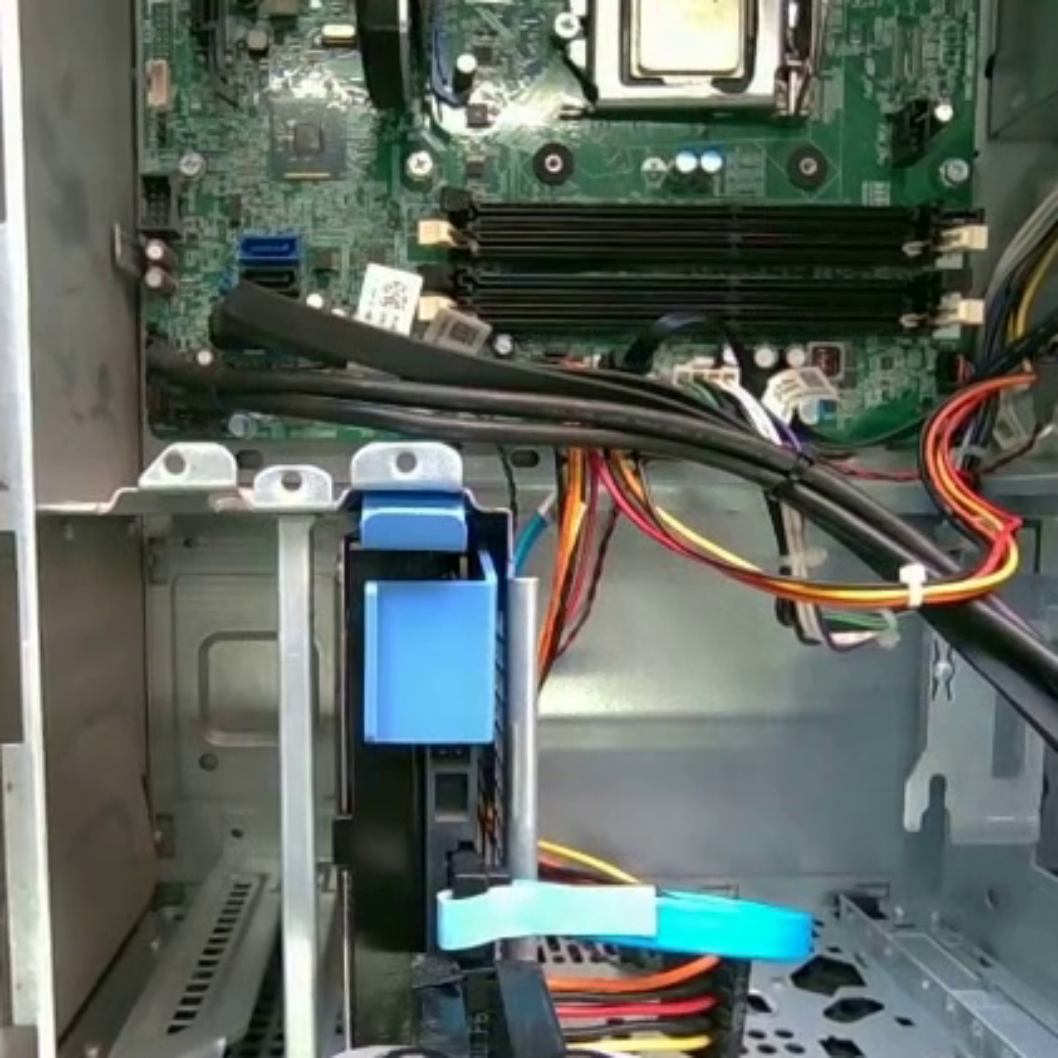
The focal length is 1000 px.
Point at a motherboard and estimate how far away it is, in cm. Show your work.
Pixel: (561, 164)
Opposite edges: (141, 212), (966, 212)
Size in pixels = 966 - 141 = 825 px
Real size ≈ 23.6 cm
Distance = focal length · real size / size in pixels = 1000 · 23.6 / 825 = 28.6 cm
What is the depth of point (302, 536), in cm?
16.2
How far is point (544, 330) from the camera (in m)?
0.289
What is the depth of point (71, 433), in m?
0.229
